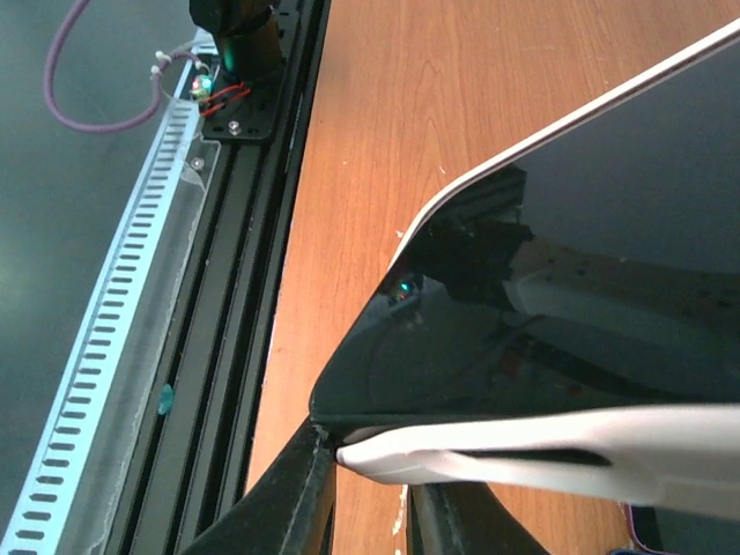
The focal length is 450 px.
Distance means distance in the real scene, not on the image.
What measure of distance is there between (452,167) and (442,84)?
0.11 m

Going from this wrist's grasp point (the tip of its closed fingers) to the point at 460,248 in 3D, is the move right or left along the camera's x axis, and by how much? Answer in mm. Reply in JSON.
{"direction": "right", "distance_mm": 17}

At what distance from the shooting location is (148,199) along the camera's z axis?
1.371 ft

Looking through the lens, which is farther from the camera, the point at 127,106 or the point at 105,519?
the point at 127,106

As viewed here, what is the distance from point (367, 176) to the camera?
0.43 metres

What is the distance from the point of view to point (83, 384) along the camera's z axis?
34.3cm

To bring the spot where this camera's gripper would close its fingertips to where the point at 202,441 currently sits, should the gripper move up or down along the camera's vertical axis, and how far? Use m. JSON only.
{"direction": "down", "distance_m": 0.088}

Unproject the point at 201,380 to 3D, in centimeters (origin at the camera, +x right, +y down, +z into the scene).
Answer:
(-12.7, 8.0, 34.2)

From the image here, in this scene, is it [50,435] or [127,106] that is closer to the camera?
[50,435]

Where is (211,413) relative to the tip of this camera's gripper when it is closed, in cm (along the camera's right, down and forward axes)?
(-11.8, 6.9, 23.6)

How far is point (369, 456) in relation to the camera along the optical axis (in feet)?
0.24

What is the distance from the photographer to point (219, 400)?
13.19 inches

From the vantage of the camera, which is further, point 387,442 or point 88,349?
point 88,349

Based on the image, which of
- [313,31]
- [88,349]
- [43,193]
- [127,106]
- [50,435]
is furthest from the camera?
[313,31]

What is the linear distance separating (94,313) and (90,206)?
113mm

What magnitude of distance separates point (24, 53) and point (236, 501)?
0.55 meters

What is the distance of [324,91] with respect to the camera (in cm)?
47.8

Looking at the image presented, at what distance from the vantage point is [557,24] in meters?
0.52

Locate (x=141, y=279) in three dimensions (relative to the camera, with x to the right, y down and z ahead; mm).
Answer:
(-193, 3, 381)

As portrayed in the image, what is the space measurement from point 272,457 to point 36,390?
19.1 cm

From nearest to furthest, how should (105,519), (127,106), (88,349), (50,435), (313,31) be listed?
(105,519)
(50,435)
(88,349)
(127,106)
(313,31)

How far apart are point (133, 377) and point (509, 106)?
42.7 centimetres

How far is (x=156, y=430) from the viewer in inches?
12.85

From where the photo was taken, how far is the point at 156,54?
0.49m

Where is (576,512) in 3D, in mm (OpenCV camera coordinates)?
(138, 158, 299)

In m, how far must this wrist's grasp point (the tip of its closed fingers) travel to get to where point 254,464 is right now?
0.26

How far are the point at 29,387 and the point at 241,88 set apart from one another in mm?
328
